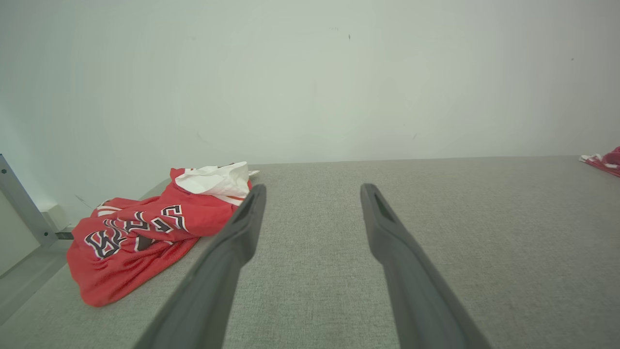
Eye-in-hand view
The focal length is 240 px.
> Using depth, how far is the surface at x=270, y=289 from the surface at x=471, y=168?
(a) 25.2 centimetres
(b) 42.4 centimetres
b
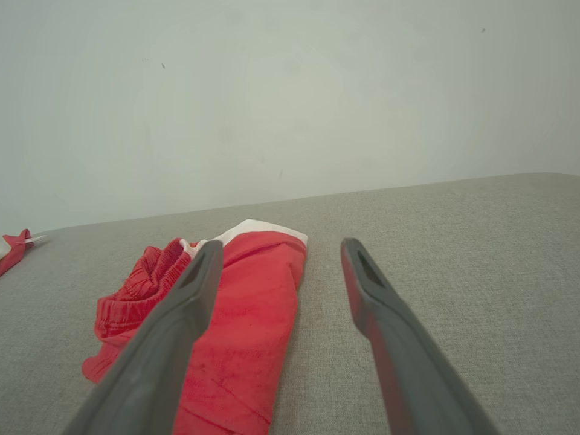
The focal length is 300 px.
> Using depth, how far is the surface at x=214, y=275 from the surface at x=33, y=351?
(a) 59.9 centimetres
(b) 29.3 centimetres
b
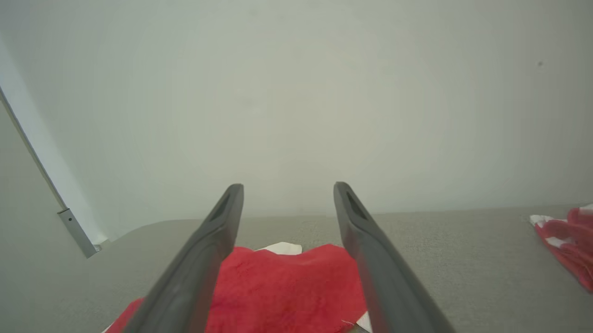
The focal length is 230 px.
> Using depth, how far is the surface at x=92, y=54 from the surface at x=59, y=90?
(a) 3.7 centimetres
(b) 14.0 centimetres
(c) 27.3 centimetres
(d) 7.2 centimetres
c
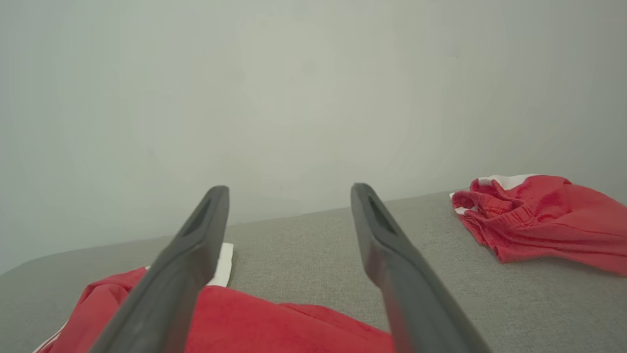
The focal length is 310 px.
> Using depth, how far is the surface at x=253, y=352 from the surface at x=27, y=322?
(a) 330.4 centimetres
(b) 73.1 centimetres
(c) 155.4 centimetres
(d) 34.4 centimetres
d
